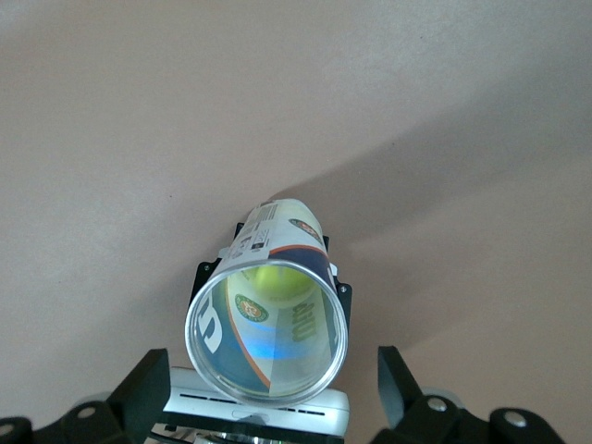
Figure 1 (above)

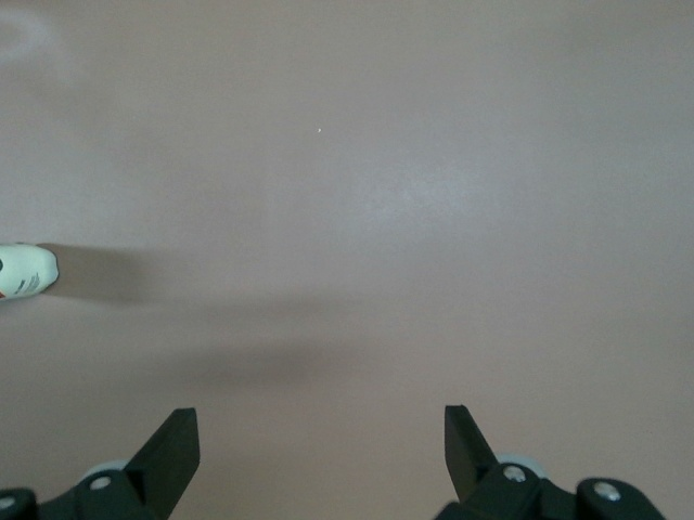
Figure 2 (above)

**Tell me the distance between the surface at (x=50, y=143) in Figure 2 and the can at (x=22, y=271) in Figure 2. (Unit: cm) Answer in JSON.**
{"answer_cm": 19.2}

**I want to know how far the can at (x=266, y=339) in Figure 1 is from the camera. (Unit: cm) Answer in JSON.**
{"answer_cm": 20.4}

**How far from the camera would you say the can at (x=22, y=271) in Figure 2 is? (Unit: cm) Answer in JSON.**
{"answer_cm": 53.3}

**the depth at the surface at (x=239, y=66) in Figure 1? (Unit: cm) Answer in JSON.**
{"answer_cm": 33.1}

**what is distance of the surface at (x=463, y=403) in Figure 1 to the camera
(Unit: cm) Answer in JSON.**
{"answer_cm": 41.2}

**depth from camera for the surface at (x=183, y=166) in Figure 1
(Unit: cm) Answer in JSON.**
{"answer_cm": 35.4}

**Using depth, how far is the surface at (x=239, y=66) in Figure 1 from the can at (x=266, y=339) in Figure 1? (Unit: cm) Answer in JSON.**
{"answer_cm": 25.0}

